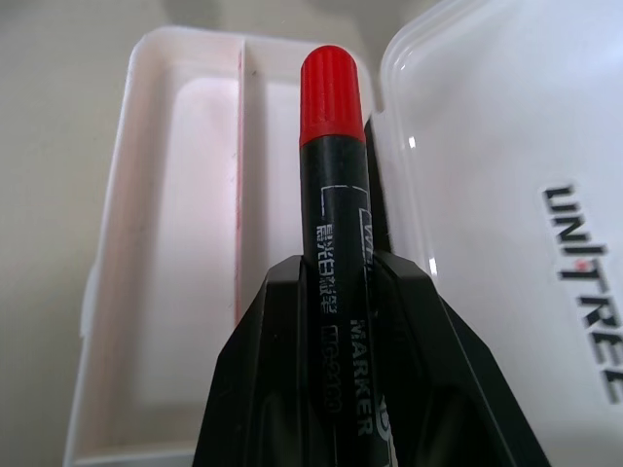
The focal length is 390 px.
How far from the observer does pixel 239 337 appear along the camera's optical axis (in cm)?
6.9

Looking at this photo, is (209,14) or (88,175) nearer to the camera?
(88,175)

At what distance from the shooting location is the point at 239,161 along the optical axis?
14.0cm

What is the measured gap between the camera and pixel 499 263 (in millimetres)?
114

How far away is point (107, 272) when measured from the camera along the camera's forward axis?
0.12 m

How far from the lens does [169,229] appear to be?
12.9 cm

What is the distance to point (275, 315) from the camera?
7.1 cm

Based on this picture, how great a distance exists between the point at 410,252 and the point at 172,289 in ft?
0.25

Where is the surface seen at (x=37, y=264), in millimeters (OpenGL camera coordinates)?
(-87, -10, -123)

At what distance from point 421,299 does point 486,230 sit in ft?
0.19

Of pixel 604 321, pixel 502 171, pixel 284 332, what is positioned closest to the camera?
pixel 284 332

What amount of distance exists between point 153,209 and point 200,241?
0.81 inches

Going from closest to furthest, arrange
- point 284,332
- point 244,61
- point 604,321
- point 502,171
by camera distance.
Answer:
point 284,332 < point 604,321 < point 502,171 < point 244,61

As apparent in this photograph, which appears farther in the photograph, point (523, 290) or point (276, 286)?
point (523, 290)

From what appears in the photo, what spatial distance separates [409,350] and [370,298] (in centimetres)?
2.2

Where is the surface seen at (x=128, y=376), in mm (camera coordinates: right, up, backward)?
(-53, -43, -113)

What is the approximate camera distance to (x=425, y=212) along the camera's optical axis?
130mm

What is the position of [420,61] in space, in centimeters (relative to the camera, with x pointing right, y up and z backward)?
(4.2, 6.4, -14.2)

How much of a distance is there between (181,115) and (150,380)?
0.307 ft

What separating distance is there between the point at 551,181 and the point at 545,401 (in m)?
0.06

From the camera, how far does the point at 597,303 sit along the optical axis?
0.314 feet

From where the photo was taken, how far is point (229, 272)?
0.13 m

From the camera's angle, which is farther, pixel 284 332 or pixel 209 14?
pixel 209 14
